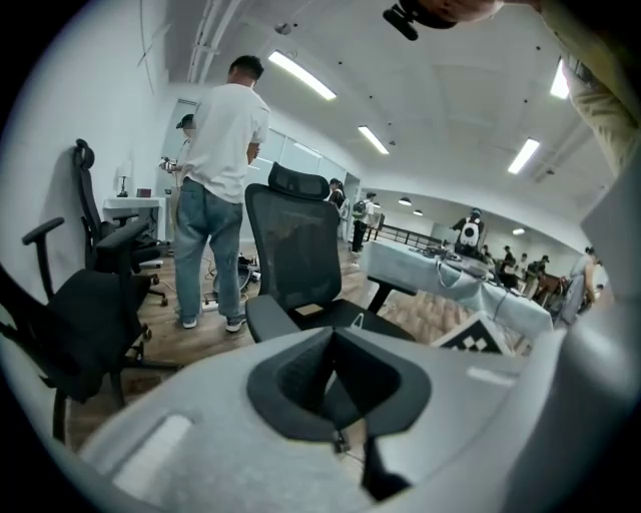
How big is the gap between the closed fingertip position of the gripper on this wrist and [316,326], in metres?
0.534

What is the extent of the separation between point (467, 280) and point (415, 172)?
4.808m

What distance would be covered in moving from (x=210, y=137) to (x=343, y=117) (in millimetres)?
4215

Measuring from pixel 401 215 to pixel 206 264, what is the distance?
6.200 metres

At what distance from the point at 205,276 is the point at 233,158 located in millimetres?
1318

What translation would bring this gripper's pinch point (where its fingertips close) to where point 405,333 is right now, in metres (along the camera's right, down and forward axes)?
(0.324, 0.282, 0.452)

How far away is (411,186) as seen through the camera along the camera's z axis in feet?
13.865

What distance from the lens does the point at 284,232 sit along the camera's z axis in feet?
2.176

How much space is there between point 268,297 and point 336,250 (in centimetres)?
53.2

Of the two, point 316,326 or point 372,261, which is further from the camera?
point 372,261

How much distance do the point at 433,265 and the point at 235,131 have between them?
4.073ft

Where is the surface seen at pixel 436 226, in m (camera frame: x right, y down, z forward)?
(3.993, -1.017, 4.822)

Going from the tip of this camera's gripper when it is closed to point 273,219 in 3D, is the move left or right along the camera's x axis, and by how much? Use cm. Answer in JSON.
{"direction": "left", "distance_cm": 24.2}

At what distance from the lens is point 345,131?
3813mm

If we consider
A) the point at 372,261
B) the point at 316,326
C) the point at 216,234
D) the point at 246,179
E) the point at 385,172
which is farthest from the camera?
the point at 385,172

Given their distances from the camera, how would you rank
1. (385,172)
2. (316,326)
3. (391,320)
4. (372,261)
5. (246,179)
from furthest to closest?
(385,172) → (246,179) → (391,320) → (372,261) → (316,326)

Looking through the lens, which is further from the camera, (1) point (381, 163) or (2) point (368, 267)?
(1) point (381, 163)

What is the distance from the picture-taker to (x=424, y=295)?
2.348m

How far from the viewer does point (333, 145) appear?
389.1 centimetres

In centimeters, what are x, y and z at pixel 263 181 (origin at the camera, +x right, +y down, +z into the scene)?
(-134.5, -155.2, 290.8)

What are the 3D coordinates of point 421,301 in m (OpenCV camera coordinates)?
(1.483, 0.735, 2.118)

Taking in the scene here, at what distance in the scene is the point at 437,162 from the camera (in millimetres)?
3548

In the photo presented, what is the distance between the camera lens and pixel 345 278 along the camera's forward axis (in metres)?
2.489

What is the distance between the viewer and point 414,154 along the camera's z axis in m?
3.925

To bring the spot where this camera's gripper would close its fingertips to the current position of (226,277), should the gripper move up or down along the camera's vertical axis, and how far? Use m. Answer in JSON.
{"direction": "down", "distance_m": 0.078}

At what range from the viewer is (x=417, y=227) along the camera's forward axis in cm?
527.3

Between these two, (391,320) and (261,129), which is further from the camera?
(391,320)
